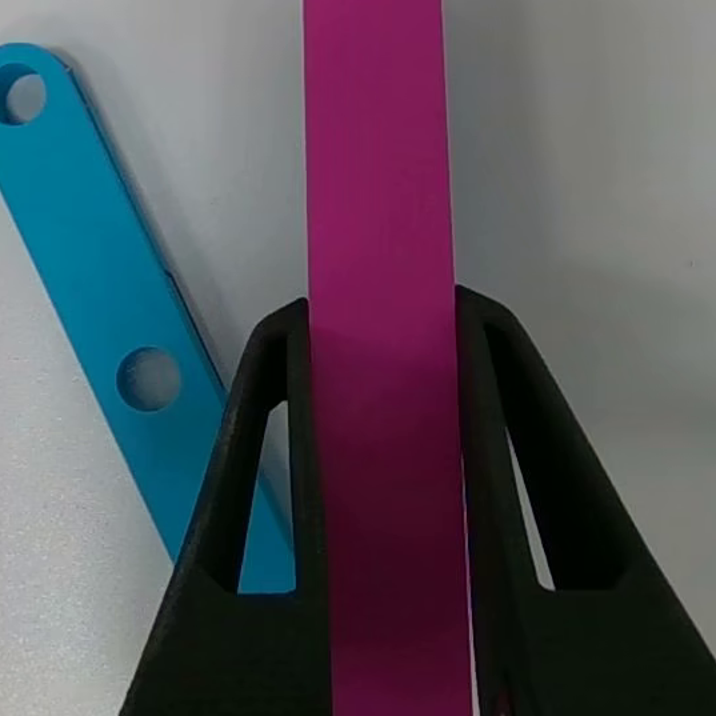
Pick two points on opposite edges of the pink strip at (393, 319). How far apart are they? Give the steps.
Actual size ≈ 2.0 cm
Endpoints: (309, 323), (455, 317)
Size in pixels = √((455 − 309)² + (323 − 317)²) = 146 px
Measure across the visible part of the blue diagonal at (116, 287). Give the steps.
Actual size ≈ 1.8 cm
Endpoints: (58, 315), (163, 266)
Size in pixels = √((163 − 58)² + (315 − 266)²) = 116 px
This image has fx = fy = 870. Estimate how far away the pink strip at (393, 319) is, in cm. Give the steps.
Distance from the camera = focal length × actual size / size in pixels = 870 × 2.0 / 146 = 11.9 cm
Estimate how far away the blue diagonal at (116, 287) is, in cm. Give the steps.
Distance from the camera = focal length × actual size / size in pixels = 870 × 1.8 / 116 = 13.5 cm
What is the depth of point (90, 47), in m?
0.144
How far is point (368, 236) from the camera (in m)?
0.119
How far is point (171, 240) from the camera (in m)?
0.141
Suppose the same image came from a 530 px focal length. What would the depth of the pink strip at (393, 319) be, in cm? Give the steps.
Distance from the camera = focal length × actual size / size in pixels = 530 × 2.0 / 146 = 7.3 cm
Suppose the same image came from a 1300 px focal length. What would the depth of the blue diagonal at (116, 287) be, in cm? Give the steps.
Distance from the camera = focal length × actual size / size in pixels = 1300 × 1.8 / 116 = 20.2 cm
